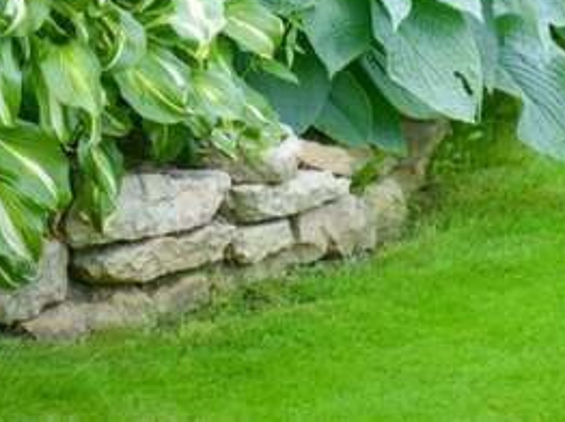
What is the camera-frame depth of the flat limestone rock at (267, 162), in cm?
776.3
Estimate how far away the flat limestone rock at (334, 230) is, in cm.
810.0
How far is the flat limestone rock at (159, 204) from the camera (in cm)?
734.6
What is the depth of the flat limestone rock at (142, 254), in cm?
733.2
